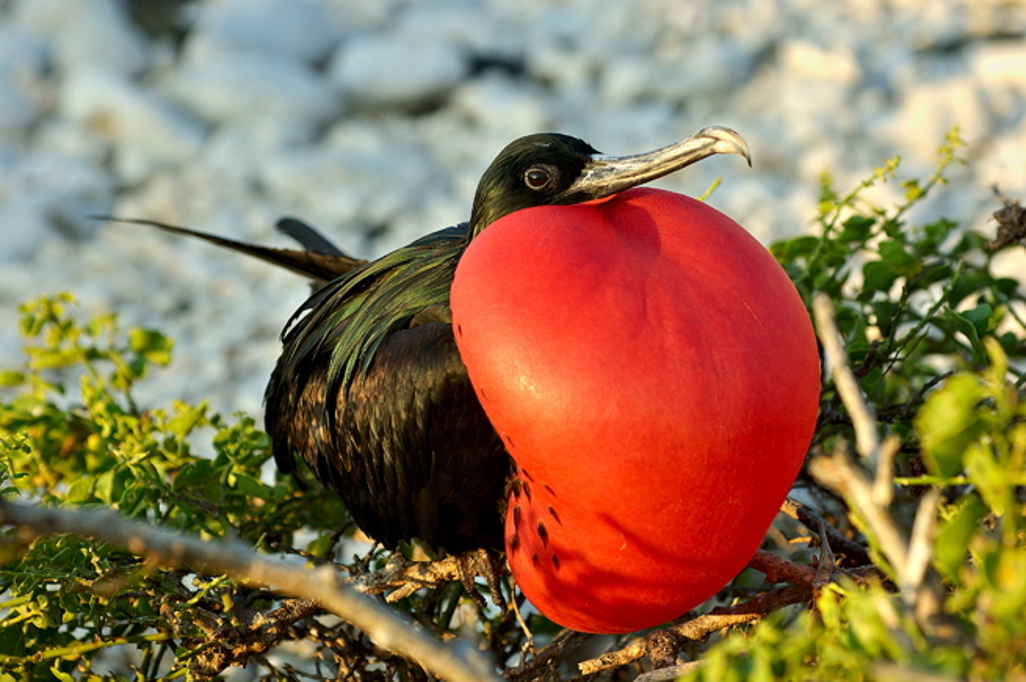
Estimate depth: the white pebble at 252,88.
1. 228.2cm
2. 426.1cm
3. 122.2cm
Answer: 1
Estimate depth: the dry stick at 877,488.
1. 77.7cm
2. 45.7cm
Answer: 1
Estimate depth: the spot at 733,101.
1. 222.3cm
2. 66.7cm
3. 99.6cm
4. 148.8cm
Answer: 1
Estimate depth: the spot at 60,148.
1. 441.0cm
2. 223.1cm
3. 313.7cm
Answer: 2
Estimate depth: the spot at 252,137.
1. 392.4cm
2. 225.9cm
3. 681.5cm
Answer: 2
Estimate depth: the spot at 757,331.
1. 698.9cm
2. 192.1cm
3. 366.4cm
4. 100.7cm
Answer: 4
